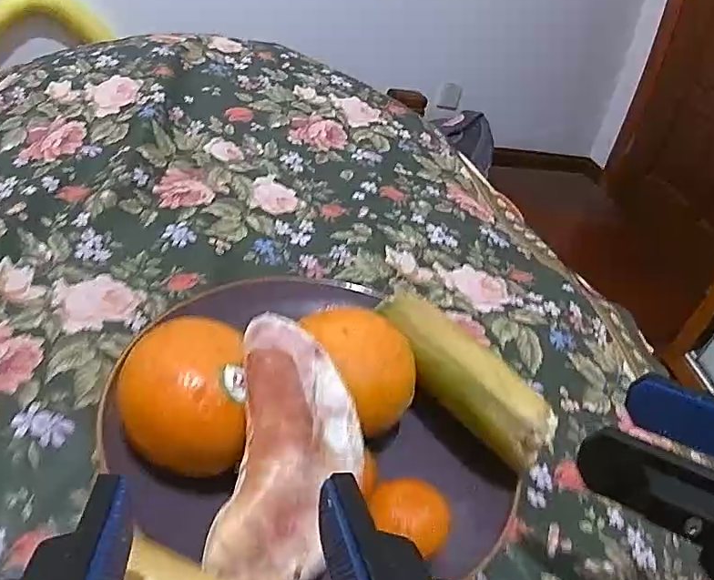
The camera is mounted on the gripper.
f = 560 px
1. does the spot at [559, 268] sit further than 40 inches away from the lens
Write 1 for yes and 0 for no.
0
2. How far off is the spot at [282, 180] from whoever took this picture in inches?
~17.8 inches
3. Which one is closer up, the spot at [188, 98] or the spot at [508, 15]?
the spot at [188, 98]
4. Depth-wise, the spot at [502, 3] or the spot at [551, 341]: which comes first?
the spot at [551, 341]
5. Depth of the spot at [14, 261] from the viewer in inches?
~11.7 inches
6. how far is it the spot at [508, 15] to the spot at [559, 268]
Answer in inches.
~60.0 inches
